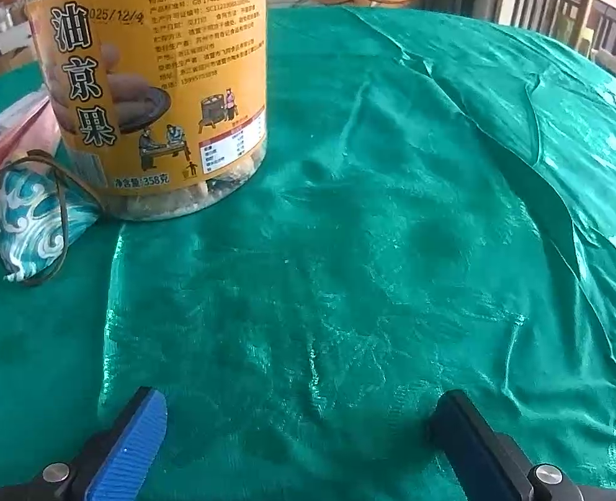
Input: What distance is the surface at x=158, y=149 from the camera at, in millimeters? A rough figure will do.
Output: 146 mm
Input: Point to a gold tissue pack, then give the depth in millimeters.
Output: No gold tissue pack in view
Input: Where in the image do you see a jar, and how far from the camera (in millimeters)?
Output: x=153, y=60, 119 mm
Input: Can you estimate how far the surface at x=157, y=138 is from the surface at x=286, y=178, in millimeters? A rough figure will do.
Output: 72 mm
